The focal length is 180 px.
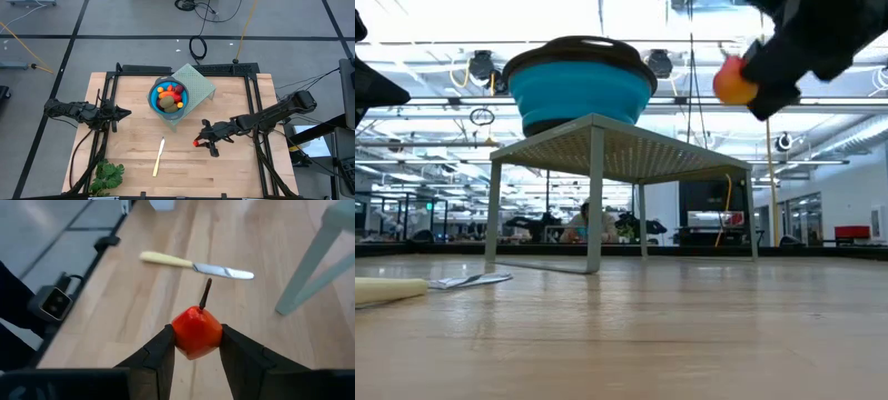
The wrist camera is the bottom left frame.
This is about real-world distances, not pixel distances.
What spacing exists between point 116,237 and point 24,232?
8.597ft

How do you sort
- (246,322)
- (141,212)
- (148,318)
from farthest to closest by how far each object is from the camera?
(141,212), (148,318), (246,322)

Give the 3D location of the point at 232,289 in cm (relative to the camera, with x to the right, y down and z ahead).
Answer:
(8.7, -1.9, 29.0)

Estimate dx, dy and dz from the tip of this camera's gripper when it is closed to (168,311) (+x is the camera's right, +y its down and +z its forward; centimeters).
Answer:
(-2.6, -0.2, 17.5)

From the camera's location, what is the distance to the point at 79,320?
0.300 meters

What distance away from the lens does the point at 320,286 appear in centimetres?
26.7

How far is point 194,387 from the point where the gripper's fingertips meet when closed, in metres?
0.137

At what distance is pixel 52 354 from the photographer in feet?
0.890

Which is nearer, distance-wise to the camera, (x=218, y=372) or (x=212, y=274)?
(x=218, y=372)

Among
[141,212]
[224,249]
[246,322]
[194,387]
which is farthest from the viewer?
[141,212]

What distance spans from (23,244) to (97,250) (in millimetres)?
2365

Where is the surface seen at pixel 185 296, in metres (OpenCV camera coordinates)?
(0.012, -0.007, 0.296)

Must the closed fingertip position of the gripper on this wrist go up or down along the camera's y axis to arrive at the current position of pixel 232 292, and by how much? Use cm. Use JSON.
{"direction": "up", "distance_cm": 3.1}

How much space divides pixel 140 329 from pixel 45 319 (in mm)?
149

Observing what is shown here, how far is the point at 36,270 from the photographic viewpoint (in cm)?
173.8

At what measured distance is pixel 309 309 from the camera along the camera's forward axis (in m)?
0.250

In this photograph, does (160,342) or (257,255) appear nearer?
(160,342)

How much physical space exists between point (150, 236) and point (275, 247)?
0.256 m

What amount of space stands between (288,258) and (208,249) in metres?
0.139

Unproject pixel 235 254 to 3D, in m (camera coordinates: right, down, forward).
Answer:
(0.107, -0.085, 0.332)

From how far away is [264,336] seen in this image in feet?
0.783

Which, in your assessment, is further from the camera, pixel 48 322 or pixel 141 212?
pixel 141 212

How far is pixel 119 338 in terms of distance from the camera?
10.64 inches

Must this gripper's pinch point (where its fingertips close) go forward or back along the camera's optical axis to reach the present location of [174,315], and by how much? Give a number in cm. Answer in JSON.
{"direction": "forward", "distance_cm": 16.9}

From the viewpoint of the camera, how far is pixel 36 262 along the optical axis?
181.4cm

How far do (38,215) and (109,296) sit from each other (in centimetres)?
300.8

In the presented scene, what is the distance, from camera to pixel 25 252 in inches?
76.88
